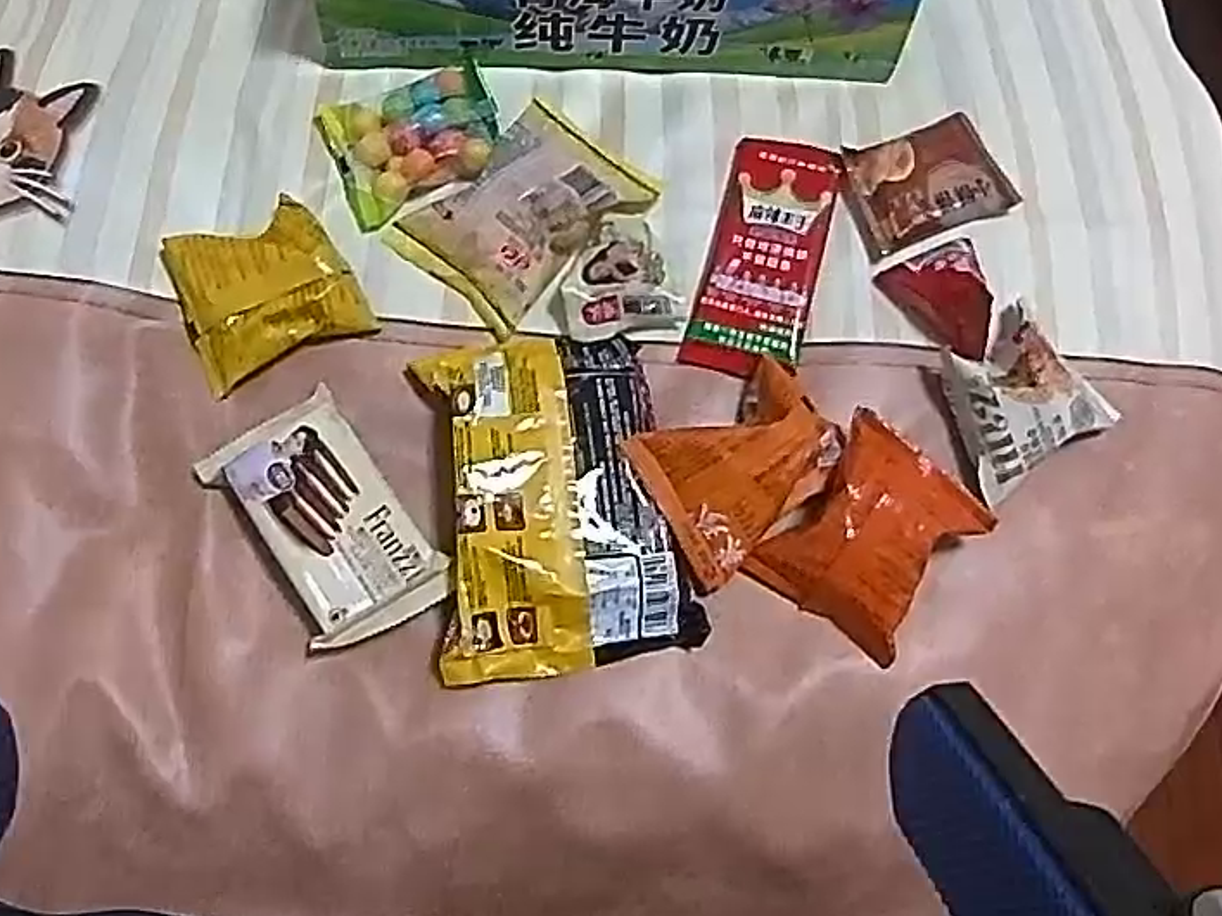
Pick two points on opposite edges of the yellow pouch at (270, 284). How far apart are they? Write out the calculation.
Actual span ≈ 8.2 cm
Opposite edges: (184, 321), (339, 255)
Span in pixels = √((339 − 184)² + (321 − 255)²) = 168 px
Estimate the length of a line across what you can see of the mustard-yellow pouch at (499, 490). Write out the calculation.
Actual span ≈ 15.4 cm
Opposite edges: (486, 348), (518, 678)
Span in pixels = √((518 − 486)² + (678 − 348)²) = 332 px
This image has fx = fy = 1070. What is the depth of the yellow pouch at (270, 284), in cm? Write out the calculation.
Depth = focal length × actual span ÷ span in pixels = 1070 × 8.2 ÷ 168 = 52.2 cm
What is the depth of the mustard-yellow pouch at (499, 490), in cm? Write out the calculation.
Depth = focal length × actual span ÷ span in pixels = 1070 × 15.4 ÷ 332 = 49.6 cm
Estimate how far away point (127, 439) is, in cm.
48.8
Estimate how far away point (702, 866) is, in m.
0.412
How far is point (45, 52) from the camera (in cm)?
55.8
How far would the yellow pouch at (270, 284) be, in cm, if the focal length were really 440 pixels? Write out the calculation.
Depth = focal length × actual span ÷ span in pixels = 440 × 8.2 ÷ 168 = 21.5 cm
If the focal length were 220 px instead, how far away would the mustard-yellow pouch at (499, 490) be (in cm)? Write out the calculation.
Depth = focal length × actual span ÷ span in pixels = 220 × 15.4 ÷ 332 = 10.2 cm
